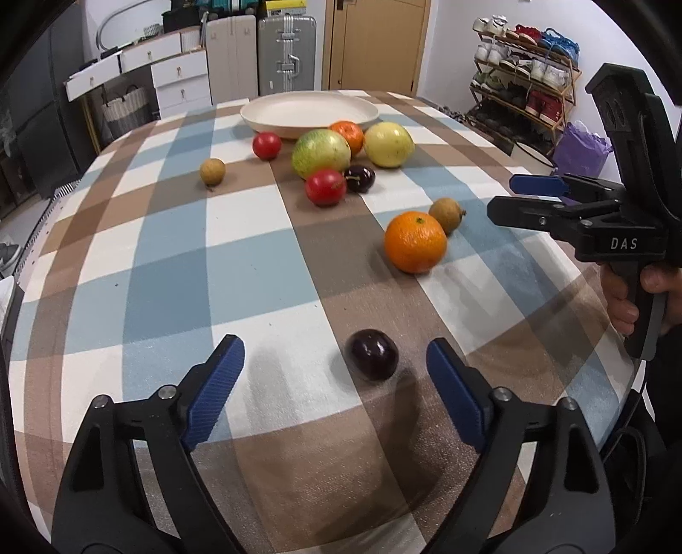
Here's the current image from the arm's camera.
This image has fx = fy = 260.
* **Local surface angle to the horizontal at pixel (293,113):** 4 deg
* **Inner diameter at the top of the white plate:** 188 millimeters
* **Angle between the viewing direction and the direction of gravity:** 38 deg
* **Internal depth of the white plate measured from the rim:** 24 millimeters
